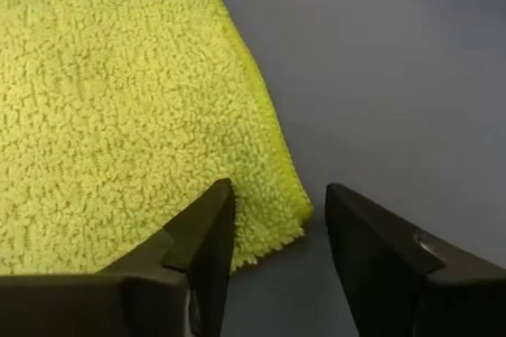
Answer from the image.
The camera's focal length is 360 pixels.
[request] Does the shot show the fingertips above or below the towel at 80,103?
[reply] below
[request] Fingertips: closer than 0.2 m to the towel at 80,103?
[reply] yes
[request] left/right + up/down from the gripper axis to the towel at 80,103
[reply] left 0.061 m / up 0.028 m
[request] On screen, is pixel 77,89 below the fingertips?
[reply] no
